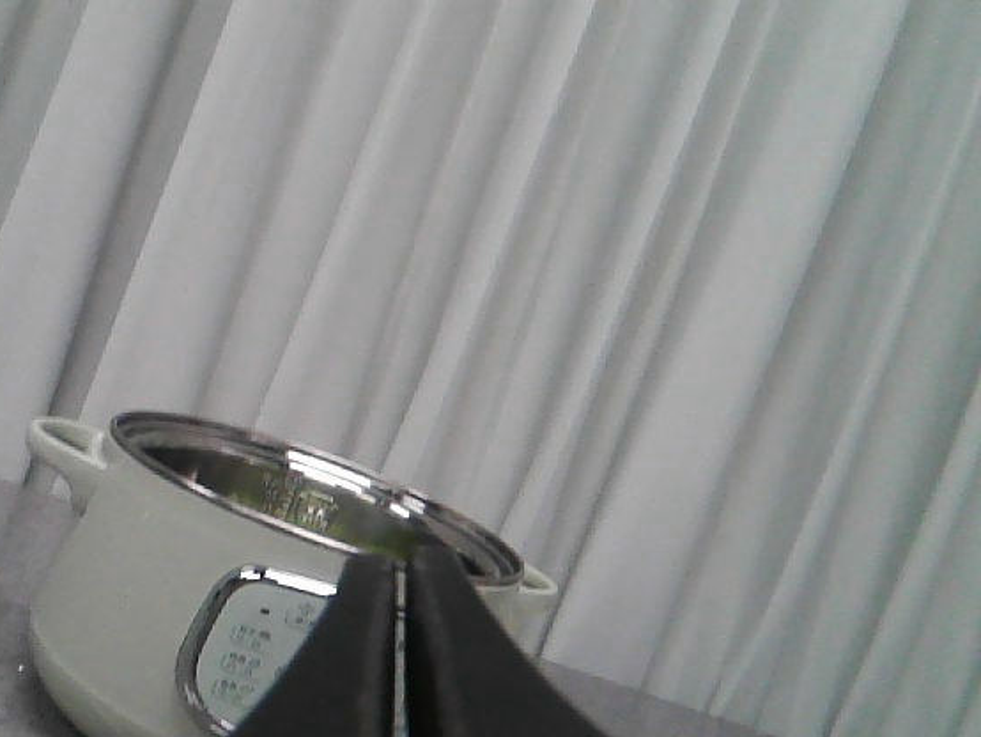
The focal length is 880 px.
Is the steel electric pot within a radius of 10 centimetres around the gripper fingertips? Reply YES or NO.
NO
